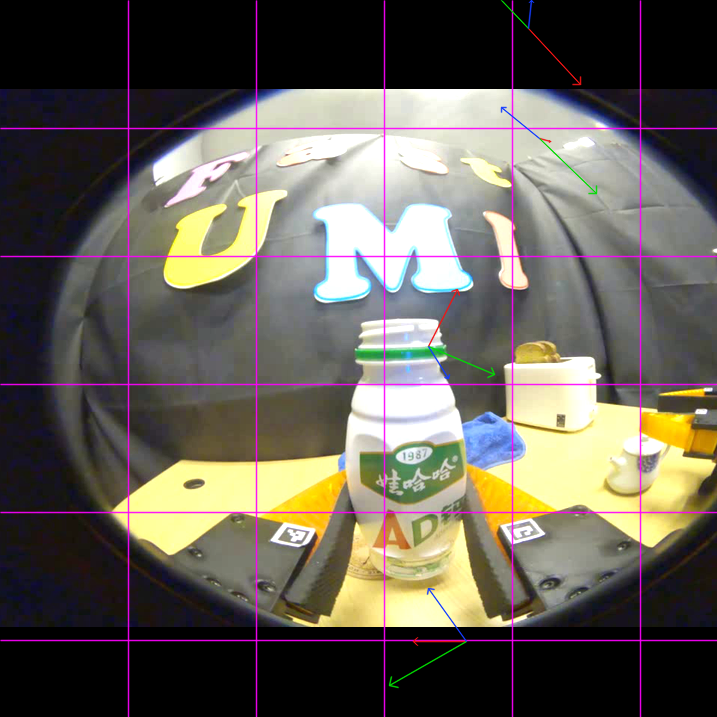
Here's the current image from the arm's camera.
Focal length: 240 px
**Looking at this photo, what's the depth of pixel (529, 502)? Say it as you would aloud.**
seven centimetres

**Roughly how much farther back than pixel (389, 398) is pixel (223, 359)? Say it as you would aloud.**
thirty-eight centimetres

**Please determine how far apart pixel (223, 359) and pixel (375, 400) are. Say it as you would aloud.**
forty-eight centimetres

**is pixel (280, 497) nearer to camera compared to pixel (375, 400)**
no

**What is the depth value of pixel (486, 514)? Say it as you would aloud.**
seven centimetres

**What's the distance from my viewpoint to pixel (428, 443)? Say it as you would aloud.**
eight centimetres

